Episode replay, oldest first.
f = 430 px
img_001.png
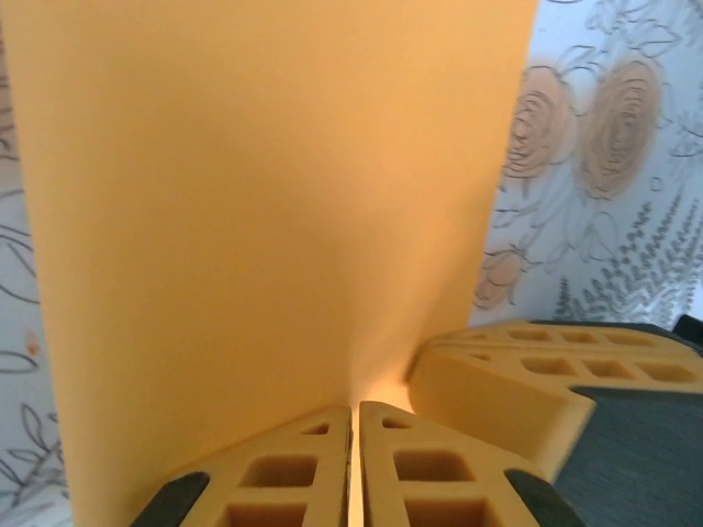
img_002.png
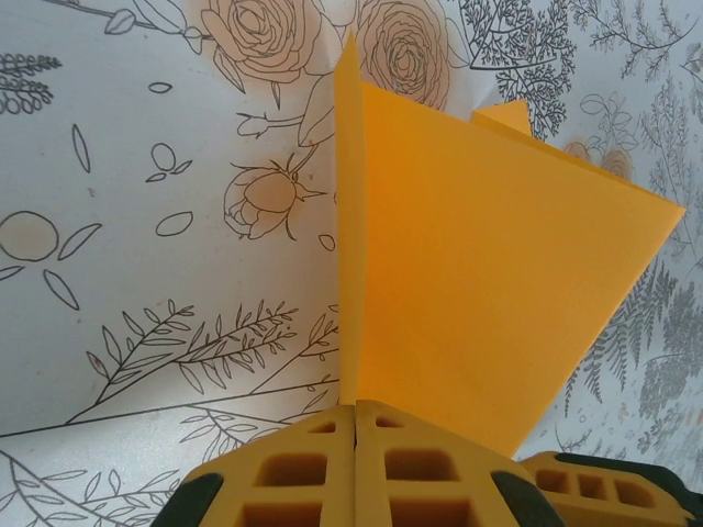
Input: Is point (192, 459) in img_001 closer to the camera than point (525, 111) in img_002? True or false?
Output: True
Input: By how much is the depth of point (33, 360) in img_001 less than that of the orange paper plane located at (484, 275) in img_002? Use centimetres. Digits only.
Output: 5.0
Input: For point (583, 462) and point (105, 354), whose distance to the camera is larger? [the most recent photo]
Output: point (583, 462)
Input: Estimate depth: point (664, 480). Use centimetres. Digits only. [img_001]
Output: 7.8
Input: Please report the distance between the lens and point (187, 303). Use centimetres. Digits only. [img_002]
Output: 9.7
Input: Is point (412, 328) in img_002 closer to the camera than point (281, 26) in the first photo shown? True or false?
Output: False
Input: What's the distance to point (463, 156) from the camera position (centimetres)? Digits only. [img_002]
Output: 11.0
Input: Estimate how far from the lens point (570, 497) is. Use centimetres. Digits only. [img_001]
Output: 8.1
